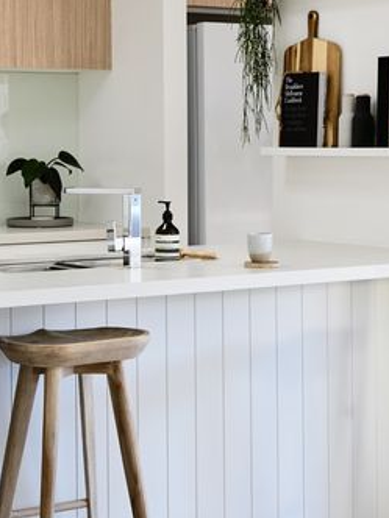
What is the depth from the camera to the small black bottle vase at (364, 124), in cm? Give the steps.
Edges: (365, 94), (362, 148)
Real size parallel to the image plane ≈ 18.6 cm
Apparent size = √((365 - 362)² + (148 - 94)²) = 54 px
Focal length ≈ 1290 px
Distance from the camera = focal length × real size / apparent size = 1290 × 18.6 / 54 = 444.3 cm
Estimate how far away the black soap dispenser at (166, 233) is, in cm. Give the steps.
Edges: (167, 200), (167, 260)
Real size parallel to the image plane ≈ 18.9 cm
Apparent size = 260 - 200 = 60 px
Distance from the camera = focal length × real size / apparent size = 1290 × 18.9 / 60 = 406.3 cm
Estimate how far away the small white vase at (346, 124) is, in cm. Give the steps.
Edges: (347, 93), (343, 148)
Real size parallel to the image plane ≈ 19.4 cm
Apparent size = √((347 - 343)² + (148 - 93)²) = 55 px
Distance from the camera = focal length × real size / apparent size = 1290 × 19.4 / 55 = 455.0 cm
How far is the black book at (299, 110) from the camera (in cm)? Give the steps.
Edges: (304, 72), (299, 148)
Real size parallel to the image plane ≈ 27.6 cm
Apparent size = √((304 - 299)² + (148 - 72)²) = 76 px
Distance from the camera = focal length × real size / apparent size = 1290 × 27.6 / 76 = 468.5 cm
